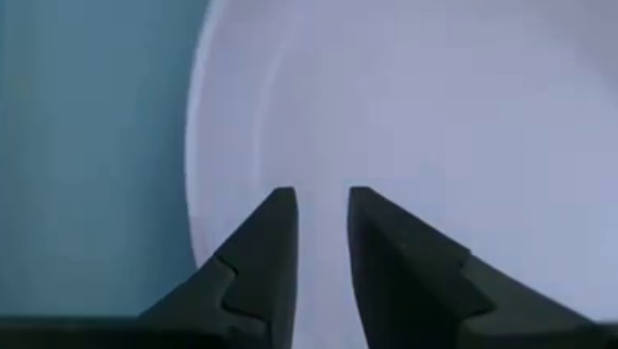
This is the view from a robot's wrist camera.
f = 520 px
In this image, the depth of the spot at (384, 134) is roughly 17.8 centimeters.
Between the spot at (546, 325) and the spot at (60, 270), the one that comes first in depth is the spot at (546, 325).
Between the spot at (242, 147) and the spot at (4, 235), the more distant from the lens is the spot at (242, 147).
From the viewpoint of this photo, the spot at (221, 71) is 15.5 centimeters away.
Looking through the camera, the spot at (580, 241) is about 19.8 centimeters away.
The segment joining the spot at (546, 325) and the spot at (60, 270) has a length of 11.7 centimeters.
